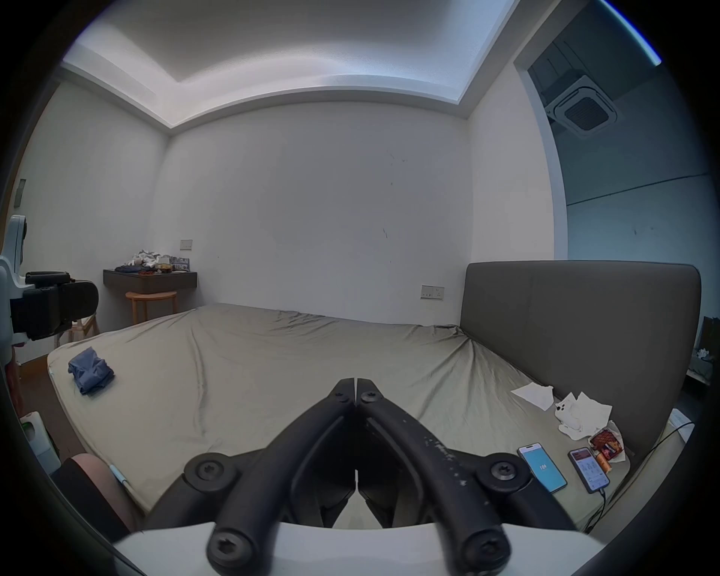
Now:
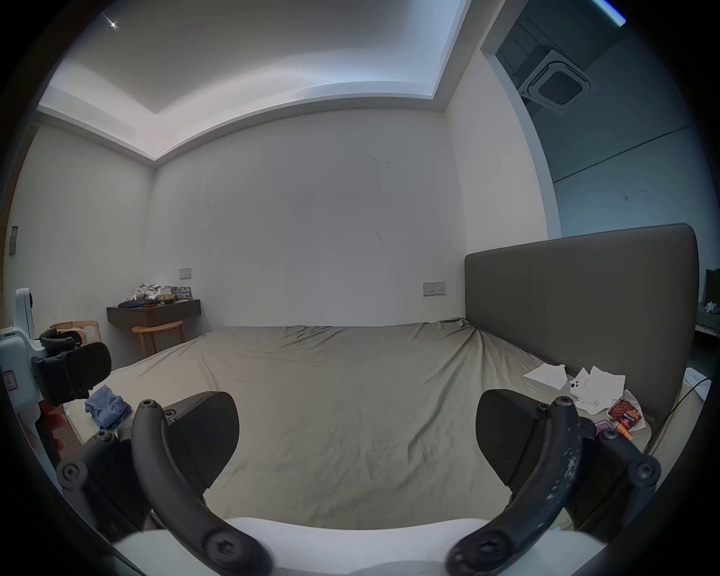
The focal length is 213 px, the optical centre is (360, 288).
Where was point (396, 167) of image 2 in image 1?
[411, 166]
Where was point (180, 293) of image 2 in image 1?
[178, 264]
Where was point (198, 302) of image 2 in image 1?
[195, 274]
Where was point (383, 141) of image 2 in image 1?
[401, 139]
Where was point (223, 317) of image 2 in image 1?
[218, 293]
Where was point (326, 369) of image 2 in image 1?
[314, 358]
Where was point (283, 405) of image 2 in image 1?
[266, 389]
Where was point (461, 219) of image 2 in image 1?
[468, 228]
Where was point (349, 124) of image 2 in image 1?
[370, 117]
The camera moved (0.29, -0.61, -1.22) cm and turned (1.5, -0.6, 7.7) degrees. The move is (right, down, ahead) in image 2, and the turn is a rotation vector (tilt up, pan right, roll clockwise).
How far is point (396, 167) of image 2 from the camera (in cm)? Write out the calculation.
Match in image 1: (411, 166)
Lens distortion: too large to triangulate
Depth by eye ≈ 148.6 cm
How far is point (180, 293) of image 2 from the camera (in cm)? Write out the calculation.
Match in image 1: (178, 264)
Lens distortion: too large to triangulate
Depth by eye ≈ 150.0 cm
